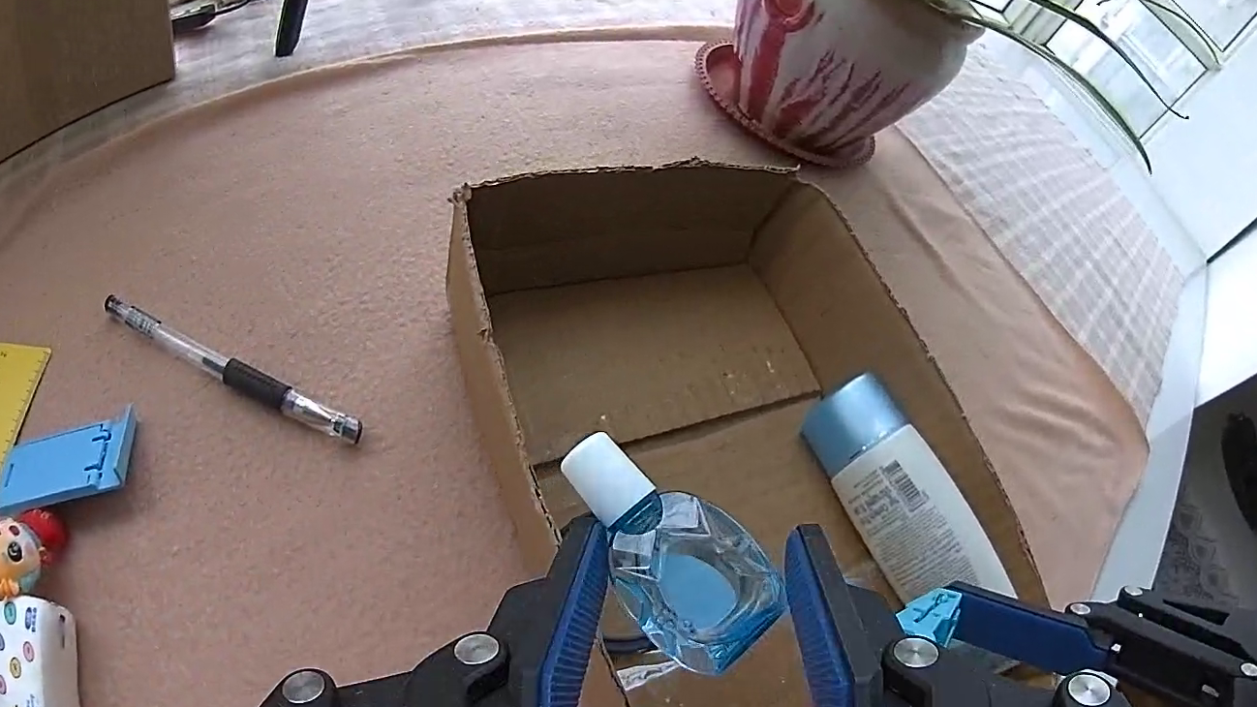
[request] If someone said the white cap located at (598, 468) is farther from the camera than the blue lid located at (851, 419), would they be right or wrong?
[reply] wrong
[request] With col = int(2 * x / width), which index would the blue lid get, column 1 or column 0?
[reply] column 1
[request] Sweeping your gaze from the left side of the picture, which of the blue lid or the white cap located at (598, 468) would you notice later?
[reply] the blue lid
